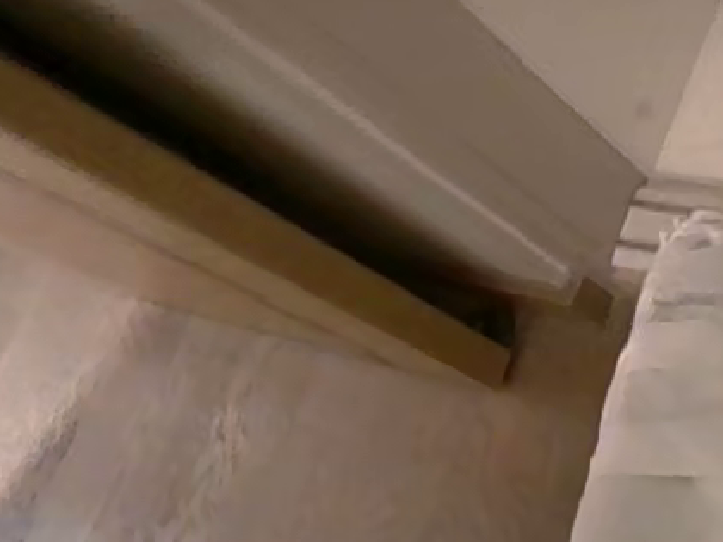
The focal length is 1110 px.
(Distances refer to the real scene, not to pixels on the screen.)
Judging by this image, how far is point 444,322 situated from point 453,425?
170 millimetres

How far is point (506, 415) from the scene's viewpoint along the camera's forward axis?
45.03 inches

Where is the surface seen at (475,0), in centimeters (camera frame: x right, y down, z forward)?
(8.7, -20.2, 84.0)

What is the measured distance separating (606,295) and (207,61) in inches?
17.69

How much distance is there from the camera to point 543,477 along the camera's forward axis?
107.8 cm

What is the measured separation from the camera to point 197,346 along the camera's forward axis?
1.561 metres

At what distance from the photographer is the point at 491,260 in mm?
1060

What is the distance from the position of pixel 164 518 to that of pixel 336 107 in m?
0.782

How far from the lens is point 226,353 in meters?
1.512

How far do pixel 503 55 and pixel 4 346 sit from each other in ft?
4.010

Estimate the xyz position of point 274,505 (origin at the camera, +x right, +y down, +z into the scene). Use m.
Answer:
(-0.094, 0.272, 1.335)

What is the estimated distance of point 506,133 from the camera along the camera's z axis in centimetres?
90.5

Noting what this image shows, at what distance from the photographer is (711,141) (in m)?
0.988

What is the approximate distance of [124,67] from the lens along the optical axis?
0.881 metres

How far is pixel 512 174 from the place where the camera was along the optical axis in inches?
36.46

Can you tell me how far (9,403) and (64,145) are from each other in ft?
3.505

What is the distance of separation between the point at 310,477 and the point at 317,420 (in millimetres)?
68

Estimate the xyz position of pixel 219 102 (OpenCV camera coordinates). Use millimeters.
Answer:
(-101, -127, 893)
